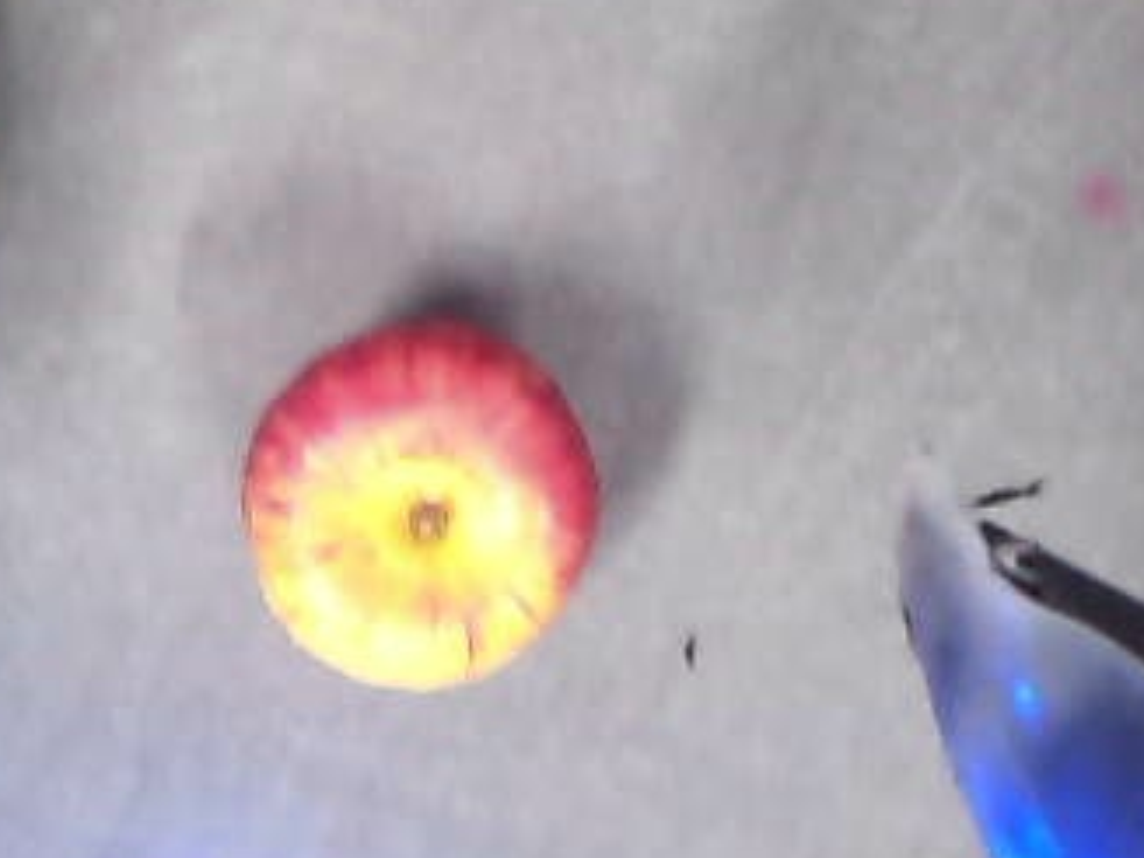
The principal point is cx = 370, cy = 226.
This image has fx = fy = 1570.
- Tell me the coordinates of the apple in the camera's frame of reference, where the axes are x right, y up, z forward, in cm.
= (1.0, -4.7, 29.6)
